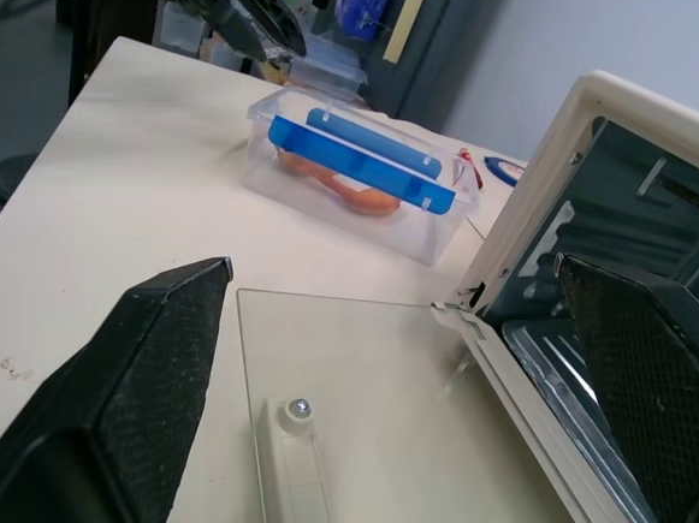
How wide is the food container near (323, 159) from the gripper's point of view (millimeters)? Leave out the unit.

188

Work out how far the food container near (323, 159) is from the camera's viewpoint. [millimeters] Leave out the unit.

377

